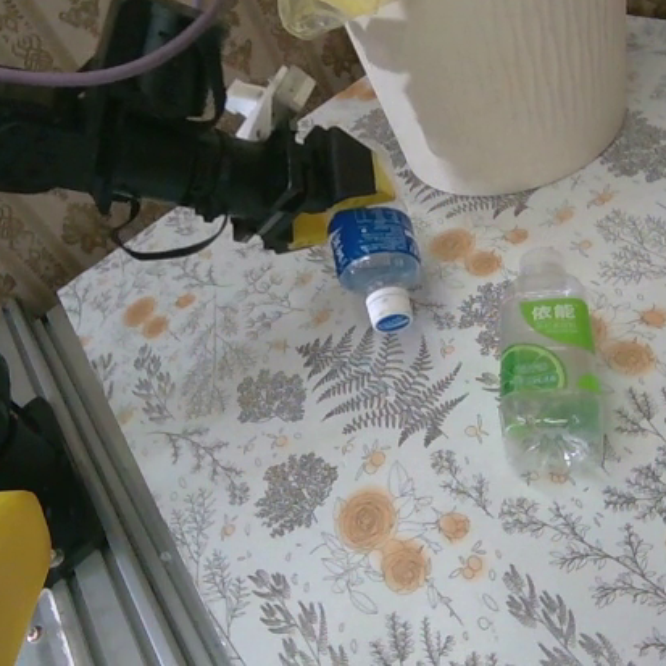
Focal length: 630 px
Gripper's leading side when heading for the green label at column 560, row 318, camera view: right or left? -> right
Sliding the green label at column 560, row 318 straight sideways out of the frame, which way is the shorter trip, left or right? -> right
